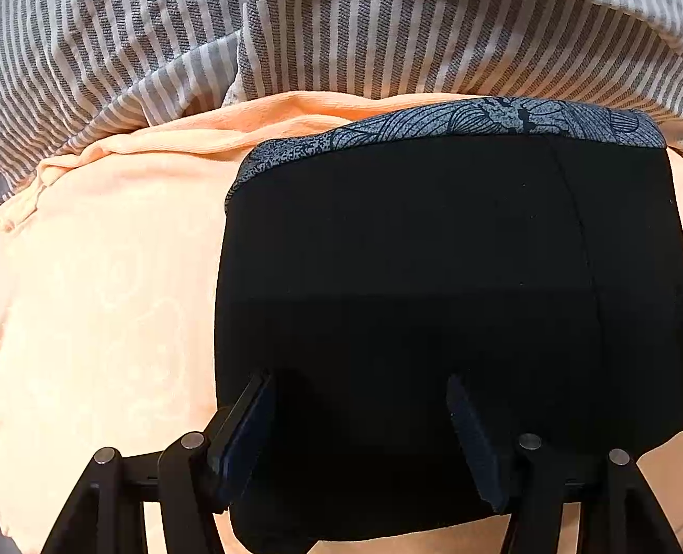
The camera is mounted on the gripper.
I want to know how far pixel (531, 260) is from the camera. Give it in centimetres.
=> 11.2 centimetres.
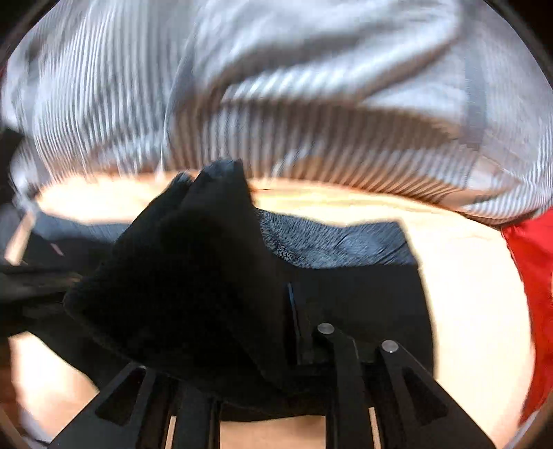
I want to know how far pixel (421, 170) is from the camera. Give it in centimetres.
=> 17.8 centimetres.
